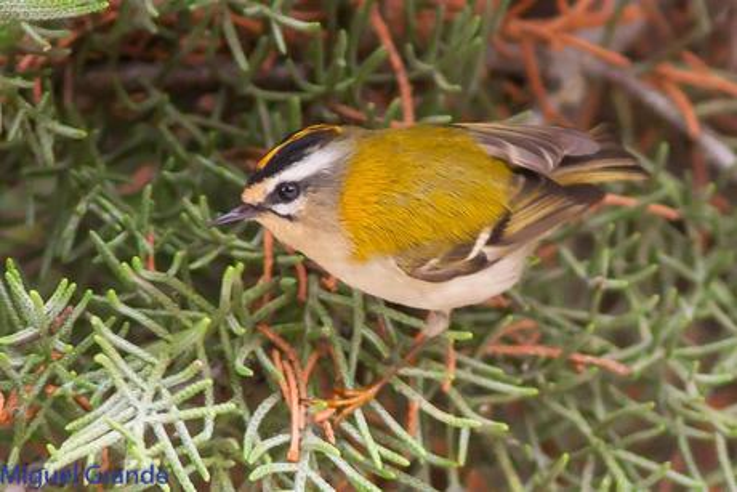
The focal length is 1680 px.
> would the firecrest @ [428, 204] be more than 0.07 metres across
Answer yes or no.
No.
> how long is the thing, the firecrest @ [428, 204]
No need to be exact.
About 0.09 metres.
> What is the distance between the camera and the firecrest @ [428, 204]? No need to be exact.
About 0.34 metres.
